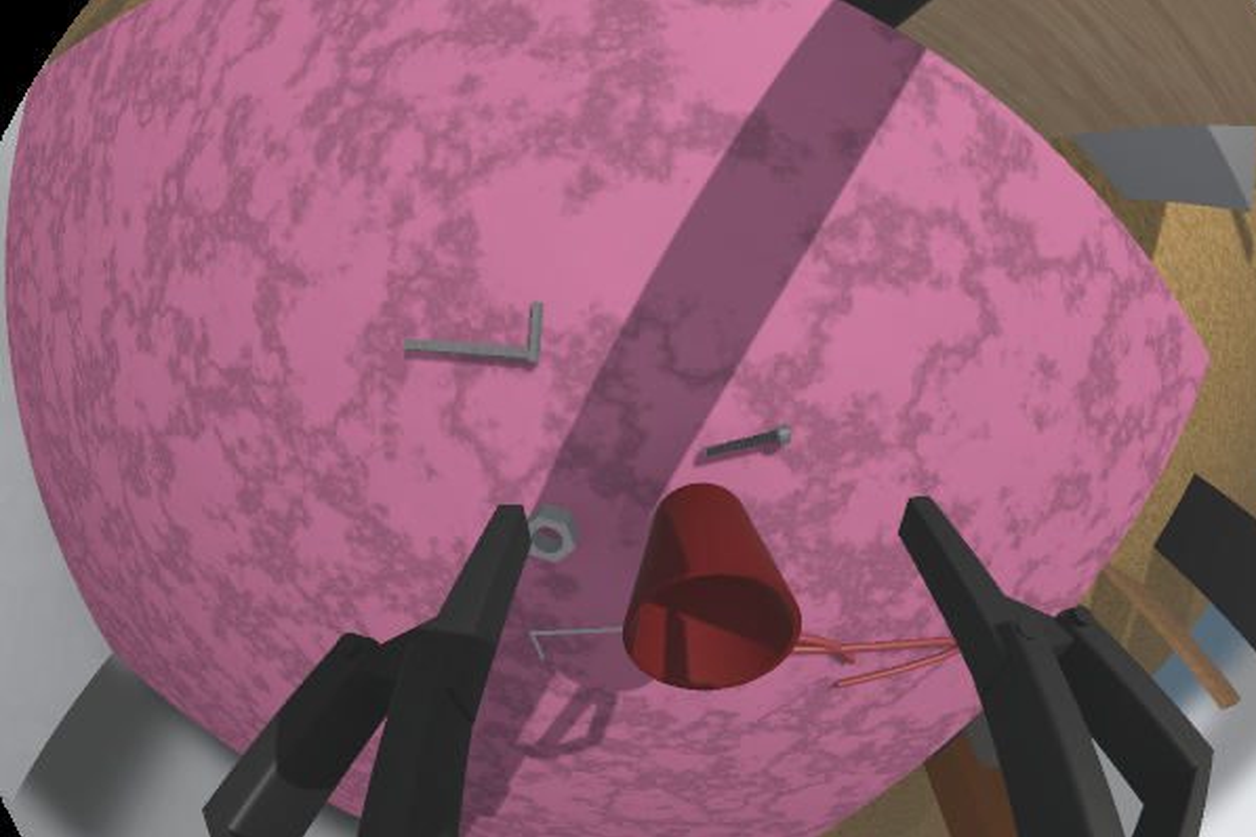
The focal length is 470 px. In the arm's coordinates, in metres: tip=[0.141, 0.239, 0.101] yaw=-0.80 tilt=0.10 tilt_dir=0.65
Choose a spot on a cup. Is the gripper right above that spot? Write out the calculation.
Cup: at (712, 610)
Where the gripper would land: (692, 376)
Offset right in the image ≈ 0.008 m
Offset up in the image ≈ -0.105 m
Image right, in the arm's axes = (cos(yaw), sin(yaw)) = (cos(-0.80), sin(-0.80)) = (0.697, -0.717)
Image up, in the arm's axes = (-sin(yaw), cos(yaw)) = (0.717, 0.697)
Move = offset right × image right + offset up × image up = 0.008 × (0.697, -0.717) + (-0.105) × (0.717, 0.697) = (-0.070, -0.079) m
New position = tip + move = (0.141, 0.239) + (-0.070, -0.079) = (0.071, 0.160) m
Distance to move = √((-0.070)² + (-0.079)²) = 0.106 m
Lined up (within 0.02 m)? 0.106 ≥ 0.02, so no
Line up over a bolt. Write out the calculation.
Bolt: at (752, 440)
Where the gripper would land: (692, 376)
Offset right in the image ≈ 0.028 m
Offset up in the image ≈ -0.030 m
Image right, in the arm's axes = (cos(yaw), sin(yaw)) = (cos(-0.80), sin(-0.80)) = (0.697, -0.717)
Image up, in the arm's axes = (-sin(yaw), cos(yaw)) = (0.717, 0.697)
Move = offset right × image right + offset up × image up = 0.028 × (0.697, -0.717) + (-0.030) × (0.717, 0.697) = (-0.002, -0.041) m
New position = tip + move = (0.141, 0.239) + (-0.002, -0.041) = (0.139, 0.198) m
Distance to move = √((-0.002)² + (-0.041)²) = 0.041 m
Lined up before moving (within 0.02 m)? 0.041 ≥ 0.02, so no
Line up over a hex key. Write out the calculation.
Hex key: at (484, 348)
Where the gripper would land: (692, 376)
Offset right in the image ≈ -0.095 m
Offset up in the image ≈ 0.018 m
Image right, in the arm's axes = (cos(yaw), sin(yaw)) = (cos(-0.80), sin(-0.80)) = (0.697, -0.717)
Image up, in the arm's axes = (-sin(yaw), cos(yaw)) = (0.717, 0.697)
Move = offset right × image right + offset up × image up = -0.095 × (0.697, -0.717) + 0.018 × (0.717, 0.697) = (-0.053, 0.081) m
New position = tip + move = (0.141, 0.239) + (-0.053, 0.081) = (0.088, 0.320) m
Distance to move = √((-0.053)² + 0.081²) = 0.097 m
Lined up before moving (within 0.02 m)? 0.097 ≥ 0.02, so no
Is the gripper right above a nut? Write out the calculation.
Nut: at (548, 543)
Where the gripper would land: (692, 376)
Offset right in the image ≈ -0.077 m
Offset up in the image ≈ -0.088 m
Image right, in the arm's axes = (cos(yaw), sin(yaw)) = (cos(-0.80), sin(-0.80)) = (0.697, -0.717)
Image up, in the arm's axes = (-sin(yaw), cos(yaw)) = (0.717, 0.697)
Move = offset right × image right + offset up × image up = -0.077 × (0.697, -0.717) + (-0.088) × (0.717, 0.697) = (-0.117, -0.006) m
New position = tip + move = (0.141, 0.239) + (-0.117, -0.006) = (0.024, 0.233) m
Distance to move = √((-0.117)² + (-0.006)²) = 0.117 m
Lined up (within 0.02 m)? 0.117 ≥ 0.02, so no
